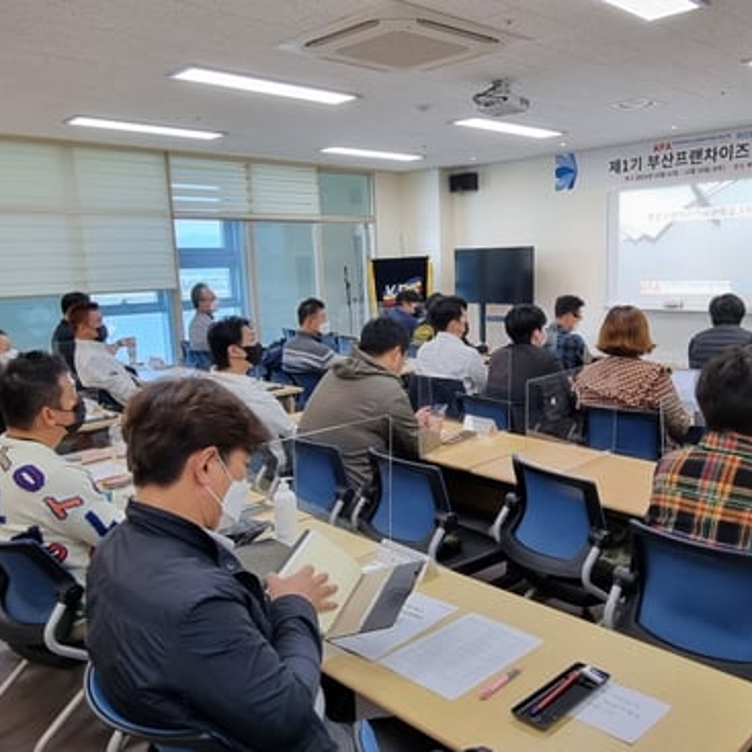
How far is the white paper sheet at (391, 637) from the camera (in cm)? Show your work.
Opposite edges: (332, 643), (457, 607)
True size ≈ 30.4 cm
Size in the image = √((457 - 332)² + (643 - 607)²) = 130 px
Focal length ≈ 720 px
Depth = focal length × true size / size in the image = 720 × 30.4 / 130 = 168.4 cm
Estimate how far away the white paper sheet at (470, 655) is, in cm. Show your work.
Opposite edges: (379, 662), (541, 640)
True size ≈ 35.6 cm
Size in the image = √((541 - 379)² + (662 - 640)²) = 163 px
Depth = focal length × true size / size in the image = 720 × 35.6 / 163 = 157.3 cm
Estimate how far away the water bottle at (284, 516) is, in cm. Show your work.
Opposite edges: (283, 479), (289, 545)
True size ≈ 21.0 cm
Size in the image = √((289 - 283)² + (545 - 479)²) = 66 px
Depth = focal length × true size / size in the image = 720 × 21.0 / 66 = 229.1 cm
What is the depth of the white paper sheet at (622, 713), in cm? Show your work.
Opposite edges: (573, 716), (670, 706)
True size ≈ 18.5 cm
Size in the image = √((670 - 573)² + (716 - 706)²) = 98 px
Depth = focal length × true size / size in the image = 720 × 18.5 / 98 = 135.9 cm
